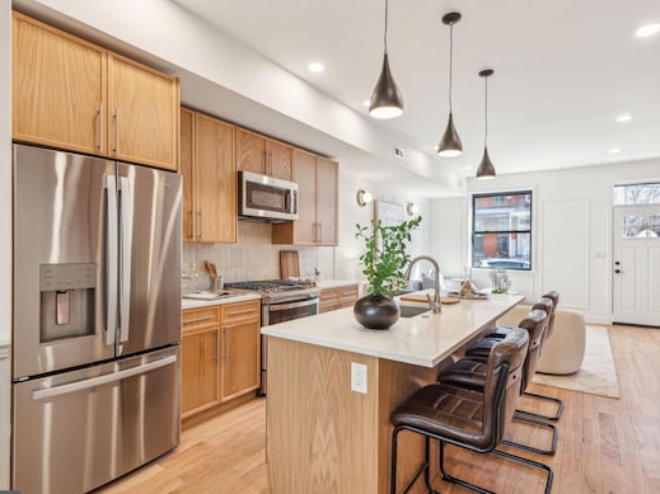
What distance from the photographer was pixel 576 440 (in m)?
2.55

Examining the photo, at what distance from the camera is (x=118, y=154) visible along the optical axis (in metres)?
2.15

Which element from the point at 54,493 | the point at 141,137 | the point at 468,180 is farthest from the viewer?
the point at 468,180

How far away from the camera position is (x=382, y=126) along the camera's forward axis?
182 inches

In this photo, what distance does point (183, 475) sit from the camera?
2207 mm

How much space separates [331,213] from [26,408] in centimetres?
335

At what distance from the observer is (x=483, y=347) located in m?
2.66

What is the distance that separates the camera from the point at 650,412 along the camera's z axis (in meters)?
2.97

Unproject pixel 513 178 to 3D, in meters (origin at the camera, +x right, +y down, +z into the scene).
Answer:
(3.53, -1.32, 7.37)

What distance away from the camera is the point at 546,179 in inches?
277

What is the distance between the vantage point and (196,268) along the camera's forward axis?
3.38 m

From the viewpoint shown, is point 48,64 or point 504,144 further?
point 504,144

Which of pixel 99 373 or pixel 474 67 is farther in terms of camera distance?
pixel 474 67

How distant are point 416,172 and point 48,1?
4.50m

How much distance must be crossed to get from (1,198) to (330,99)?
274 cm

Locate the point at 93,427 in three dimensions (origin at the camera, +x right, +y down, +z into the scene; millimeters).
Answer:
(-1210, 925, 2013)

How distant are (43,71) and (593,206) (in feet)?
24.7

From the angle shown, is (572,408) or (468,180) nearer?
(572,408)

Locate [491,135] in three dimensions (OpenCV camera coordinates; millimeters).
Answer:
(2073, -1434, 4910)

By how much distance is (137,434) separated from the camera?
220 centimetres

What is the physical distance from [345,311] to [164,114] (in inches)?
64.9

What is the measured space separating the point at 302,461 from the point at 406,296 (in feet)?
5.14

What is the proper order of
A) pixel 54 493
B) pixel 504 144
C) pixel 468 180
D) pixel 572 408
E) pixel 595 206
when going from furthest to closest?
pixel 468 180, pixel 595 206, pixel 504 144, pixel 572 408, pixel 54 493
